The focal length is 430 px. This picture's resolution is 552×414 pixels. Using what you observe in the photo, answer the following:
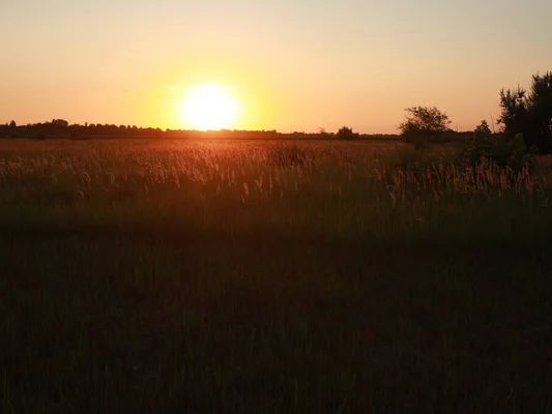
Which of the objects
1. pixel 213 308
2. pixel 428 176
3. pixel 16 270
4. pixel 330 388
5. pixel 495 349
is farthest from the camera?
pixel 428 176

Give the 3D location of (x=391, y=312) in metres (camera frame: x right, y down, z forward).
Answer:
(1.11, 1.01, 4.09)

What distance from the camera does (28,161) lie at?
16.1 m

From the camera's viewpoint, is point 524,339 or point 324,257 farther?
point 324,257

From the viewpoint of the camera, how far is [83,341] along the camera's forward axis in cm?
346

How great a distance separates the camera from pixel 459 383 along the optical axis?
2.95m

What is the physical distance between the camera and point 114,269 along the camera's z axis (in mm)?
5120

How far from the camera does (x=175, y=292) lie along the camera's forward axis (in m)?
4.54

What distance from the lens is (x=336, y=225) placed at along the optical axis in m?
6.43

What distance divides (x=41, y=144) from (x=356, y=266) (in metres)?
43.5

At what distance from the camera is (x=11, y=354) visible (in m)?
3.27

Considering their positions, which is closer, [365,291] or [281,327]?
[281,327]

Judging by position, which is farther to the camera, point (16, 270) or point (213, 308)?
point (16, 270)

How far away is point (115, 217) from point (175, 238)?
51.6 inches

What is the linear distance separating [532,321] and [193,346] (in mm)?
3109

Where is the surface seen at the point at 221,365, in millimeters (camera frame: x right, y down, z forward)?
(-402, 1164, 3124)

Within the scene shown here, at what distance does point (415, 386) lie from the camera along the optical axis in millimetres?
2905

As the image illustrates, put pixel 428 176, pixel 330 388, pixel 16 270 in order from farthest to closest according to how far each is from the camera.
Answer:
1. pixel 428 176
2. pixel 16 270
3. pixel 330 388

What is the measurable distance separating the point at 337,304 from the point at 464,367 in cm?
132

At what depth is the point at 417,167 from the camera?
10.4m

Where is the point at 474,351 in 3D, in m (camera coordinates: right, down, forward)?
(1.59, 1.16, 3.41)

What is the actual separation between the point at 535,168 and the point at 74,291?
11.7 meters

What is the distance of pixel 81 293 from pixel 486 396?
378 cm
